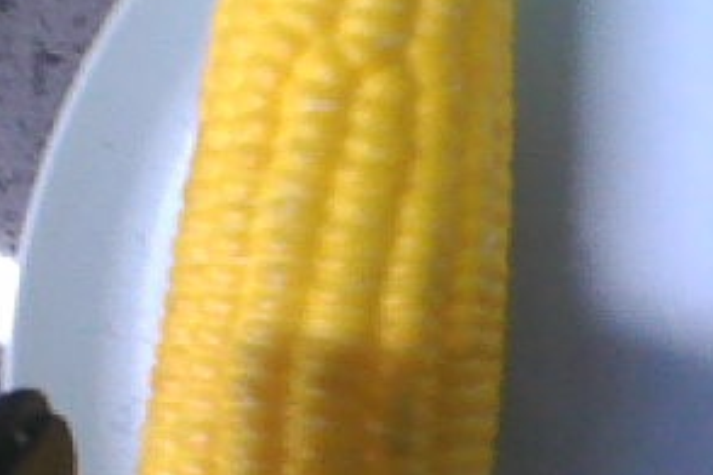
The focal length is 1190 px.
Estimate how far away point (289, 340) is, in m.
0.153
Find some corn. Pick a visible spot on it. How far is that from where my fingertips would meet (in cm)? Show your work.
Where the fingertips would meet: at (464, 468), depth: about 11.7 cm
Corn: at (326, 388), depth: about 15.0 cm
Ahead = object depth - fingertip depth = 15.0 - 11.7 = 3.3 cm
Right of the fingertips: about -1.7 cm
Down from the fingertips: about -0.1 cm
Distance = sqrt(ahead^2 + right^2 + down^2) = sqrt(3.3^2 + (-1.7)^2 + (-0.1)^2) = 3.7 cm
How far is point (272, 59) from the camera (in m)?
0.161
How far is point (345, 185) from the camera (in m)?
0.154
